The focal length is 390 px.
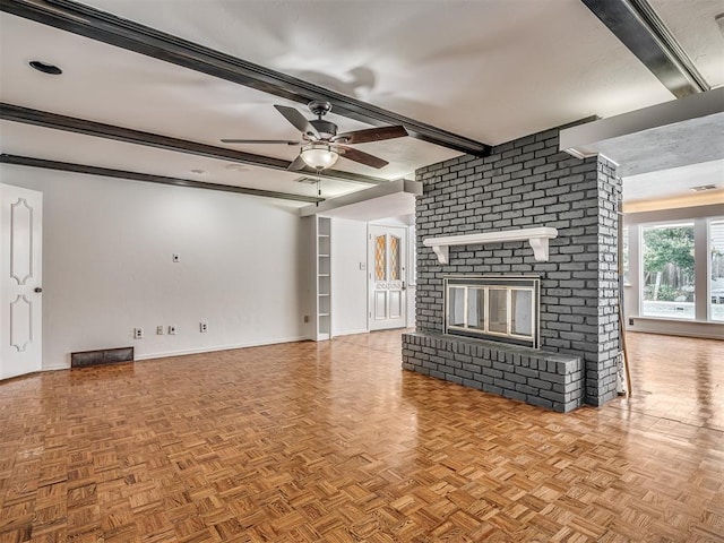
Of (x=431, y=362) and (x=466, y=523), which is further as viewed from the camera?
(x=431, y=362)

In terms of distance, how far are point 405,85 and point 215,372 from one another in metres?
3.74

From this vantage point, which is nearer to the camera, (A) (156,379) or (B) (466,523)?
(B) (466,523)

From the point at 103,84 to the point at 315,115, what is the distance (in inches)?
61.2

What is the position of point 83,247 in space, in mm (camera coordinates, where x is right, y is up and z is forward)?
(-3571, 311, 5004)

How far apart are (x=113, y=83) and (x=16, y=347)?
11.3 ft

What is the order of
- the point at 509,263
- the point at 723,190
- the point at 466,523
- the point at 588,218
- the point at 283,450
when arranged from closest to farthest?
the point at 466,523 < the point at 283,450 < the point at 588,218 < the point at 509,263 < the point at 723,190

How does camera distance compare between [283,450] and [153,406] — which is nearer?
[283,450]

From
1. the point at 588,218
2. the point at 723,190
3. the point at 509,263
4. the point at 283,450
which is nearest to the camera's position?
the point at 283,450

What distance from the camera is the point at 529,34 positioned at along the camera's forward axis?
7.35ft

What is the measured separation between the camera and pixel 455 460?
239 centimetres

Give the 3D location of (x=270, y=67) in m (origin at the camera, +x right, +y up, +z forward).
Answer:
(-0.60, 1.34, 2.56)

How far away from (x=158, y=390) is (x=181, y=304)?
6.56 feet

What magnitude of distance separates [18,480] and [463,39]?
3.57m

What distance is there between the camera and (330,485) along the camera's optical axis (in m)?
2.13

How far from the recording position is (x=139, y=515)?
1879 mm

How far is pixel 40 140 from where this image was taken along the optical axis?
3979 millimetres

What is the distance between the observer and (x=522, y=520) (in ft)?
5.97

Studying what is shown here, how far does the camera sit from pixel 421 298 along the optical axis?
494cm

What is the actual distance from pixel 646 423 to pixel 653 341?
14.9ft

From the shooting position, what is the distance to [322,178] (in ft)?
17.9

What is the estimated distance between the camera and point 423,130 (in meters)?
3.59

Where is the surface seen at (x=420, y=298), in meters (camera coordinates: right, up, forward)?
(0.74, -0.34, 4.95)
